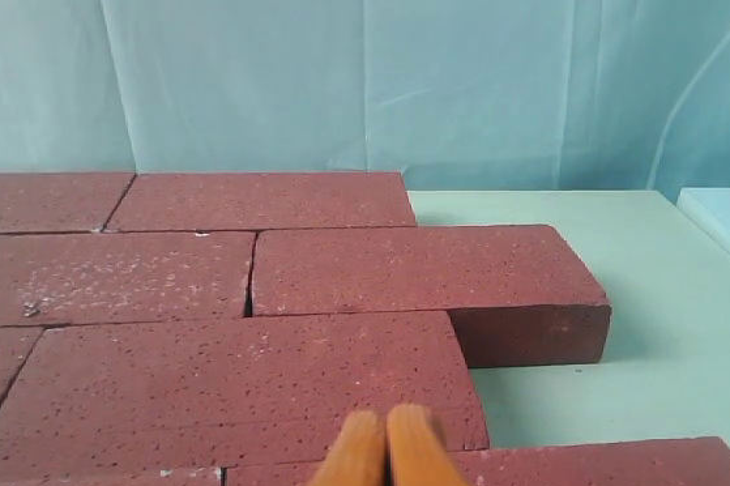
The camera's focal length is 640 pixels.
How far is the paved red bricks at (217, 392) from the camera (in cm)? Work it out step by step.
True size ~ 23.5 cm
Endpoints: (2, 406), (469, 377)
Size in the image = sqrt((469 - 2)**2 + (406 - 377)**2) = 468 px
Depth = focal length * true size / size in the image = 640 * 23.5 / 468 = 32.1 cm
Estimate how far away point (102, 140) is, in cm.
67.7
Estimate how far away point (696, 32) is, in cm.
66.1
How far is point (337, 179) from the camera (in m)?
0.581
